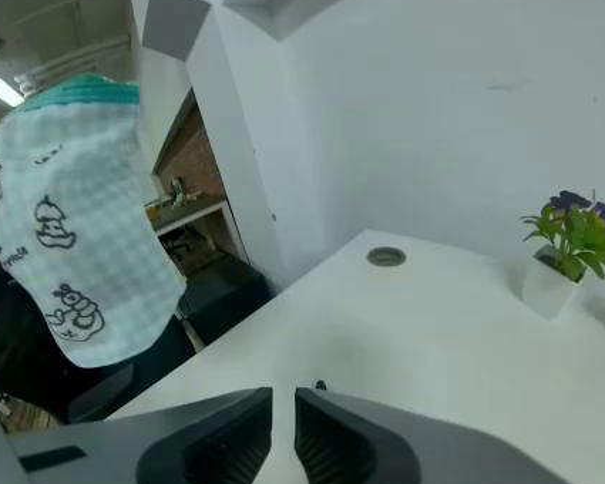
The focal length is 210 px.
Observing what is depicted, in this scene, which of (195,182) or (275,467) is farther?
(195,182)

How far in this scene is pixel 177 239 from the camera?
130.24 inches

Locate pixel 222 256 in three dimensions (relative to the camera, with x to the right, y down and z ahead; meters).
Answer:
(-0.484, 0.083, 1.256)

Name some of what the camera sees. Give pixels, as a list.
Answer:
- pencil pouch (71, 246)

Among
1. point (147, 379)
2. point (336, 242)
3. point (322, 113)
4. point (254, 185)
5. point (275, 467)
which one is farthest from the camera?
point (336, 242)

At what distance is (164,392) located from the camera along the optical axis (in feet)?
0.647

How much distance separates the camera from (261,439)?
0.078m

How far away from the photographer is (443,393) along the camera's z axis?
154mm

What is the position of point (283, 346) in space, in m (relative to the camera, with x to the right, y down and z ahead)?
(-0.021, 0.128, 0.244)

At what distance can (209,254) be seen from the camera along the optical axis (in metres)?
2.613

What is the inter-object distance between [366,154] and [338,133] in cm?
11.4

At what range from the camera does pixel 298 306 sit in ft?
1.003

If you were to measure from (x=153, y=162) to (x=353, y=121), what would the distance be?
422.8 centimetres

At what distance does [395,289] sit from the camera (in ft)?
0.978

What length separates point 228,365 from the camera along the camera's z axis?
0.748ft

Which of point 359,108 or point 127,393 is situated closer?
point 127,393

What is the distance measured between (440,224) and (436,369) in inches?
16.47

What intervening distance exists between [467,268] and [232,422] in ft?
1.243
